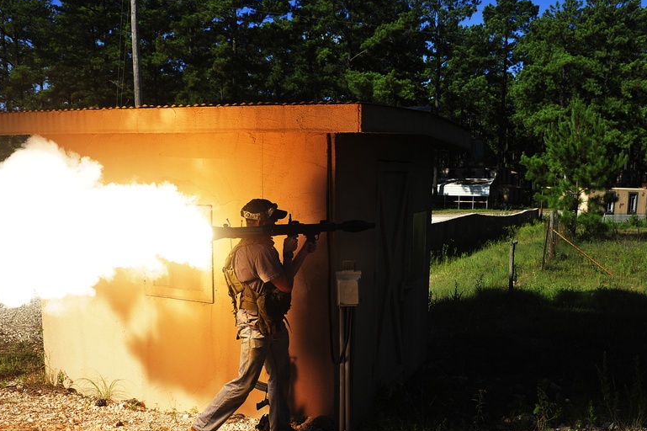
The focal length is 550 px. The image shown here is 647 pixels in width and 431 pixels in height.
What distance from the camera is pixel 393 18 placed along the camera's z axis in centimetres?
4267

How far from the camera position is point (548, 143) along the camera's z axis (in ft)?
64.9

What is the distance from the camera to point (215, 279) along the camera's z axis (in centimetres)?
556

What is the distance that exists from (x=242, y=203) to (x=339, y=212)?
0.98 metres

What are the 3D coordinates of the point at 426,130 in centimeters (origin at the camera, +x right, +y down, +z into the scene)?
(109, -90, 582)

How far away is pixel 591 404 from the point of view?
5.60 m

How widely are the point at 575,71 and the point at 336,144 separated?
42.8 meters

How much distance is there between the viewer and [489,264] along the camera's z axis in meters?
15.2

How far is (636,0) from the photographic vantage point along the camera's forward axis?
155ft

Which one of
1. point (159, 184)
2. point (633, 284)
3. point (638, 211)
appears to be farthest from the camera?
point (638, 211)

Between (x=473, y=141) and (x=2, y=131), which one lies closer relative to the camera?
(x=2, y=131)

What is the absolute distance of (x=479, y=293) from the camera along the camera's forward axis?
11788 mm

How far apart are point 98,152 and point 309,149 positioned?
261 centimetres

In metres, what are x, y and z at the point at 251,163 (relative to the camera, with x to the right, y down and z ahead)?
(-0.70, -0.50, 5.39)

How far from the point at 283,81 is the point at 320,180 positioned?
103 feet

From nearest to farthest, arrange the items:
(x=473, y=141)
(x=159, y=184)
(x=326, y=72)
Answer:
(x=159, y=184)
(x=473, y=141)
(x=326, y=72)

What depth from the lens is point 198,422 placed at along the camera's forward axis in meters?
4.80

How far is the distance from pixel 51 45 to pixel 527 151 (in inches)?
1793

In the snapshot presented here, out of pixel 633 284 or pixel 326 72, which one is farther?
pixel 326 72

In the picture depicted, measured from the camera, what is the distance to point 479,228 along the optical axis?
2077 centimetres

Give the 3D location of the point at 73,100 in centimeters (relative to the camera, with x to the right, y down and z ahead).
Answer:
(-1408, -646, 3173)

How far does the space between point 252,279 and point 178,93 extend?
3048cm
